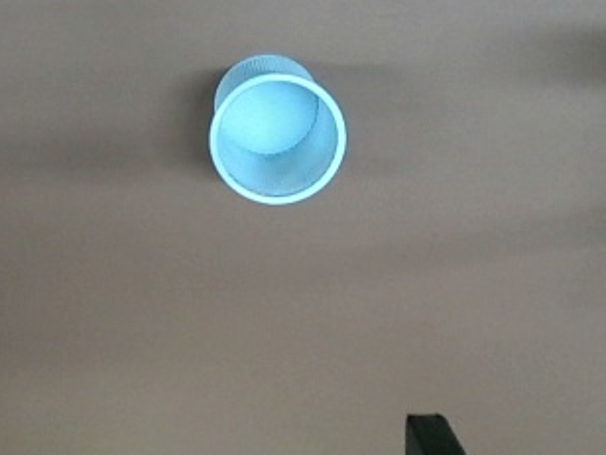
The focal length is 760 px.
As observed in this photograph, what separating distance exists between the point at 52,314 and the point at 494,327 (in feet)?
1.257

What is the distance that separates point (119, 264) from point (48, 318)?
81 millimetres

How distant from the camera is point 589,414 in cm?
73.9

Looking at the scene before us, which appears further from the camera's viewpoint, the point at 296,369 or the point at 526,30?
the point at 296,369

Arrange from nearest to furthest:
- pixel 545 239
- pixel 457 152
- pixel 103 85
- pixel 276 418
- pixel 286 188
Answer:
pixel 286 188, pixel 103 85, pixel 457 152, pixel 545 239, pixel 276 418

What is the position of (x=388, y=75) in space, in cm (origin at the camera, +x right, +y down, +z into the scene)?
(6.5, -11.7, 58.8)

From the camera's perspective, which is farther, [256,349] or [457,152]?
[256,349]

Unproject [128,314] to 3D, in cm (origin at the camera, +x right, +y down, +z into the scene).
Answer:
(-15.0, 7.4, 65.2)

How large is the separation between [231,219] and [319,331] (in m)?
0.131

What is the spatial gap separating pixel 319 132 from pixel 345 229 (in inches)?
4.12

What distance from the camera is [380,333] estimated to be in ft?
2.242

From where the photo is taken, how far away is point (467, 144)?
0.618 meters

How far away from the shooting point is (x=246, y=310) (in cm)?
66.1

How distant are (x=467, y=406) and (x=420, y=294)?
5.00 inches

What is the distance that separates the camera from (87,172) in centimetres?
59.6

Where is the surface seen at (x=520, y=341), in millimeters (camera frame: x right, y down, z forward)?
(189, 98, 699)

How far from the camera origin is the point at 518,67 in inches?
23.43

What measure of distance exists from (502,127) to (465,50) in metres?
0.071

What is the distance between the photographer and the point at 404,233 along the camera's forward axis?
64.5 centimetres

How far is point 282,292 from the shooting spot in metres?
0.657

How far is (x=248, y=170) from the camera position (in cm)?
55.6

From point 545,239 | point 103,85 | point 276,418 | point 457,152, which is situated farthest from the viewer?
point 276,418

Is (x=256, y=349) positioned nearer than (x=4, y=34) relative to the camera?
No
